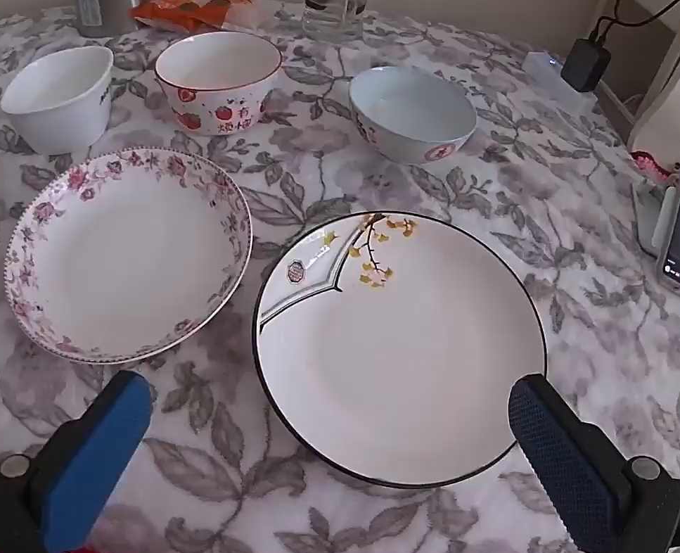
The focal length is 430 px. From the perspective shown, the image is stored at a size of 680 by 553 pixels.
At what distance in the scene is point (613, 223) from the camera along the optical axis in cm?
37.5

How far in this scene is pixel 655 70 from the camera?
58.7 cm

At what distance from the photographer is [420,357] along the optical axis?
0.27 metres

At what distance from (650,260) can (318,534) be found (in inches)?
15.42

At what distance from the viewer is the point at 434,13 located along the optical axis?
1.964 feet

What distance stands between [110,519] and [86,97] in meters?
0.31

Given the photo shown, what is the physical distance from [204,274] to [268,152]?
5.37 inches

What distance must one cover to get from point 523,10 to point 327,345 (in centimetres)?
66.0

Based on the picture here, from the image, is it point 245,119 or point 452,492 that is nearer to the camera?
point 452,492

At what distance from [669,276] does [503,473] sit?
26.7 cm

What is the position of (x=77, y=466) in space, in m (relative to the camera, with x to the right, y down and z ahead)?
(-0.050, 0.038, 0.066)

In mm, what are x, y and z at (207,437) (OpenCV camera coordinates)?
(-74, 93, 225)

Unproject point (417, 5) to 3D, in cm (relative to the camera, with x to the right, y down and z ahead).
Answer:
(12.9, -43.3, 58.9)

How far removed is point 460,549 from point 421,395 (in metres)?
0.10

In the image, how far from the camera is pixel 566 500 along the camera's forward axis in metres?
0.07

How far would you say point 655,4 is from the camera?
0.41 meters

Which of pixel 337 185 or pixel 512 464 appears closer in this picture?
pixel 512 464

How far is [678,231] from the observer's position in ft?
1.08

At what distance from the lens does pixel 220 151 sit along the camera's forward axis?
0.35 metres

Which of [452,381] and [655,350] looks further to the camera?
[655,350]

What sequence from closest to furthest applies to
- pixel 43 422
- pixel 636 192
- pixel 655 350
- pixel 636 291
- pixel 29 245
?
pixel 43 422, pixel 29 245, pixel 655 350, pixel 636 291, pixel 636 192

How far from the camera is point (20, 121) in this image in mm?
276

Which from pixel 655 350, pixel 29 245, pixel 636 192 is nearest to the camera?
pixel 29 245
